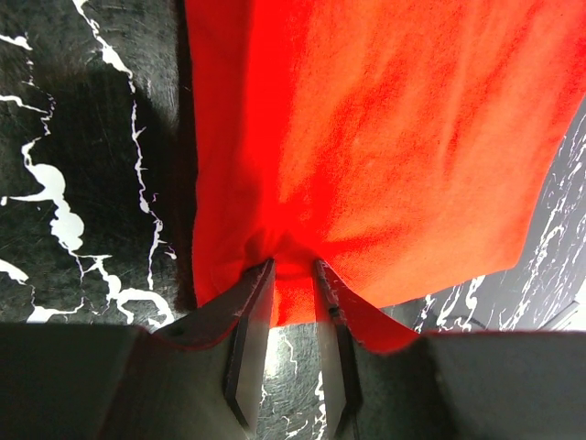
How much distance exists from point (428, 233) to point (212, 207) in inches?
5.18

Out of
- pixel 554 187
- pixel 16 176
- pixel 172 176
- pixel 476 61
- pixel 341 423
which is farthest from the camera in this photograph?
pixel 554 187

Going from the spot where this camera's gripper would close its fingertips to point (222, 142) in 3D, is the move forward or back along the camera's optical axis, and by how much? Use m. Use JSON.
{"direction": "back", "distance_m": 0.028}

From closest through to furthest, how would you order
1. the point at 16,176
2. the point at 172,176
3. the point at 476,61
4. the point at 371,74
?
the point at 16,176
the point at 172,176
the point at 371,74
the point at 476,61

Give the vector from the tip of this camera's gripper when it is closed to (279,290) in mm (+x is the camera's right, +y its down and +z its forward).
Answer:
(-5, 11, 12)

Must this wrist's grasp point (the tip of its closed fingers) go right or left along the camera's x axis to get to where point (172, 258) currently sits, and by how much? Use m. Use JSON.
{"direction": "left", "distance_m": 0.044}

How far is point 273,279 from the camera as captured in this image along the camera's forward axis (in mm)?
145

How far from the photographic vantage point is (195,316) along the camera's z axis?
86mm

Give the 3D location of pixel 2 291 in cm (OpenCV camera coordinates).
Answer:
(-8.7, 2.0, 10.5)

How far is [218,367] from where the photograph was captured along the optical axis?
58 mm

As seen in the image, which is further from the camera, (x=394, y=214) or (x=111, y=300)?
(x=394, y=214)

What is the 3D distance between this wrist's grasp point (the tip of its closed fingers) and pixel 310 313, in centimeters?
3.9

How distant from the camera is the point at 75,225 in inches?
4.29

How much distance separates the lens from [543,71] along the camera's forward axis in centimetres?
20.6

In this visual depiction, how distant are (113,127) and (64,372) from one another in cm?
9.0

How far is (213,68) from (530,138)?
21.0cm

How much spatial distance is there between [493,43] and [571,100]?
0.10 m

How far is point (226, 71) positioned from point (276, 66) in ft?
0.06

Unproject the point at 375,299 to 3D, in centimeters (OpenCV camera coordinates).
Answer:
(4.7, 4.4, 20.6)

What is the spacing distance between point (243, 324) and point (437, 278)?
7.40 inches

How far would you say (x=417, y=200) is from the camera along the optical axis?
0.621 feet

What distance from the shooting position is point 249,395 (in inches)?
3.90

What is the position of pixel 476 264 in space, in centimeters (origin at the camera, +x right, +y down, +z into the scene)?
(13.4, 3.0, 26.0)

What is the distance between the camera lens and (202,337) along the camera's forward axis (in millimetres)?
69

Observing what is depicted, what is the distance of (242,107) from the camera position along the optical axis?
0.12 meters

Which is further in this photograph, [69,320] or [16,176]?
[69,320]

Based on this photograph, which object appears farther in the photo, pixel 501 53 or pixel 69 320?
pixel 501 53
